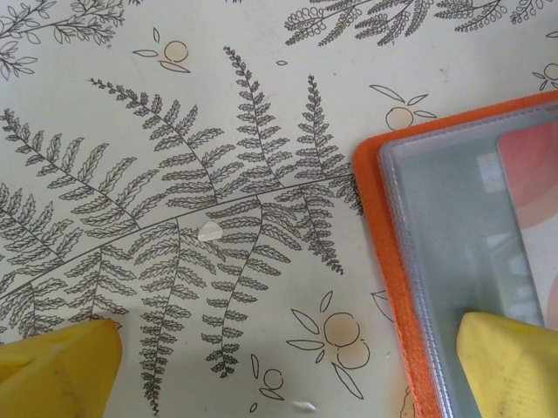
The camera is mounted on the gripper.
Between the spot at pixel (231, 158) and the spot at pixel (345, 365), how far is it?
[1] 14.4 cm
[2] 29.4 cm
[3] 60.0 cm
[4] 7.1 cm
4
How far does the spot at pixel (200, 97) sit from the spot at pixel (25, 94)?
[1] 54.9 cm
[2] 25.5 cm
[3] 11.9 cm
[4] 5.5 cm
4
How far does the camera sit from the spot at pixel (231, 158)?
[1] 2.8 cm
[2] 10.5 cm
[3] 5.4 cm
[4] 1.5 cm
2
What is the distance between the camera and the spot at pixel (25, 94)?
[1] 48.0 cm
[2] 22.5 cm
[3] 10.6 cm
3
